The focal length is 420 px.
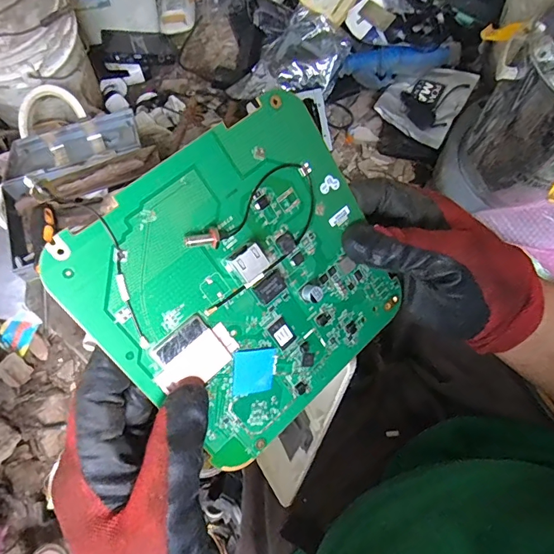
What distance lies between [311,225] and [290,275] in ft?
0.11

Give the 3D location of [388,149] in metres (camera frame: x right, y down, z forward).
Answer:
(0.286, -0.326, 1.076)

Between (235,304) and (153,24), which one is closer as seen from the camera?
(235,304)

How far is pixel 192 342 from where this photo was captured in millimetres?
230

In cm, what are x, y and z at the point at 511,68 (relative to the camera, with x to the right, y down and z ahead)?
(40.2, -35.8, 72.3)

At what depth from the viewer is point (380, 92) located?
1.11 m

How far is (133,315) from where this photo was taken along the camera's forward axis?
214 mm

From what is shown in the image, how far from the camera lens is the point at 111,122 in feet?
2.40

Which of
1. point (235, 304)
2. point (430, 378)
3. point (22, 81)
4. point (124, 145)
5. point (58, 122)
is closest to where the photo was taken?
point (235, 304)

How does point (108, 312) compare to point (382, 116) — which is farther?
point (382, 116)

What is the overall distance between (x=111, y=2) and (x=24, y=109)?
1.505 ft

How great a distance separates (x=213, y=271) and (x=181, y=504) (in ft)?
0.38

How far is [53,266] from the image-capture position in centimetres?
19.5

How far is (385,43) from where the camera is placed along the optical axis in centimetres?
106.1

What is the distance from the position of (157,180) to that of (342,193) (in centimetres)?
11.4

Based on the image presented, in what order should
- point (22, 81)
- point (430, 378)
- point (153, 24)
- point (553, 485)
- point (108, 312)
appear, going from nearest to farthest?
point (108, 312) → point (553, 485) → point (430, 378) → point (22, 81) → point (153, 24)

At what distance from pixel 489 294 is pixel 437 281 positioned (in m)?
0.03

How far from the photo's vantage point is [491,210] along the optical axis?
900 mm

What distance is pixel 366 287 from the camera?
0.933 ft

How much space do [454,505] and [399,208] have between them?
21.7 cm

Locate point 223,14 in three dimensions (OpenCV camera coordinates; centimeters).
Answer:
(-16.1, -79.1, 127.0)

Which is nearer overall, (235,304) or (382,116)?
(235,304)

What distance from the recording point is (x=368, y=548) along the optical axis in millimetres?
312
